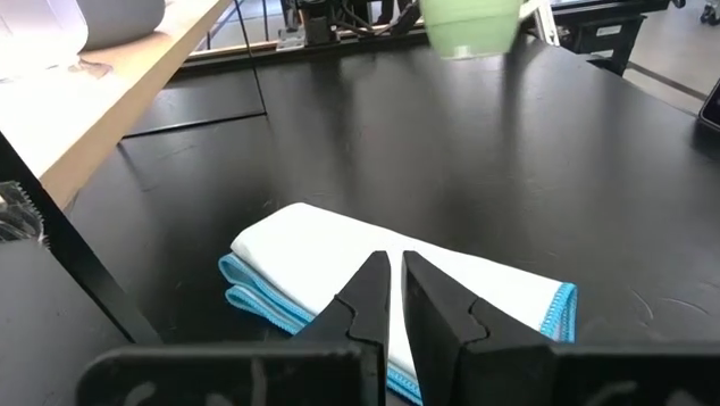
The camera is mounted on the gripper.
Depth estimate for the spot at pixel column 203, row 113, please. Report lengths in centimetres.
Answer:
I'd say 50.4cm.
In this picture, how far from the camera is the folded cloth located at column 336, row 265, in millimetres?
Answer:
244mm or so.
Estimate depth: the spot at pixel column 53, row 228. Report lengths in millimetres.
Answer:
Estimated at 101mm.
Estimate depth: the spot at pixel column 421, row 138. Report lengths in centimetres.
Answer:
38.8cm or so.
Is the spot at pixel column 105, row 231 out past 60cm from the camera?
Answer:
no
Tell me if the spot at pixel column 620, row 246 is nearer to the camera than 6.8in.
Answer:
no
